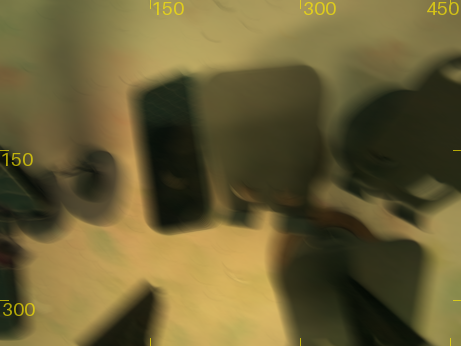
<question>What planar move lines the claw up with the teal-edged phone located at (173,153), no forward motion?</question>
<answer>left 3.0in / up 0.8in</answer>
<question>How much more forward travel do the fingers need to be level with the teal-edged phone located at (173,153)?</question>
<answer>5.2in</answer>
